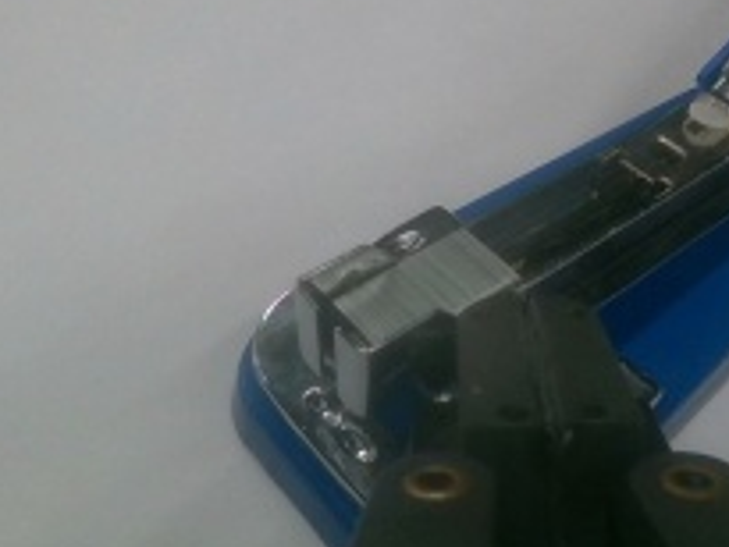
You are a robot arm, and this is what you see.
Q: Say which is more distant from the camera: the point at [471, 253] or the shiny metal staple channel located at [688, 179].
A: The shiny metal staple channel located at [688, 179], I'd say.
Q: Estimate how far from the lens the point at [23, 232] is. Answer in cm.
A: 16.2 centimeters.
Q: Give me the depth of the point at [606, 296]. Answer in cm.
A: The camera is 11.0 centimeters from the point at [606, 296].
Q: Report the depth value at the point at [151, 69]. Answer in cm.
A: I'd say 19.8 centimeters.
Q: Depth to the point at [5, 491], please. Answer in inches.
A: I'd estimate 4.9 inches.
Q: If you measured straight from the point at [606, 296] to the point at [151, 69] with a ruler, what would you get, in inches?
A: Roughly 5.3 inches in a straight line.
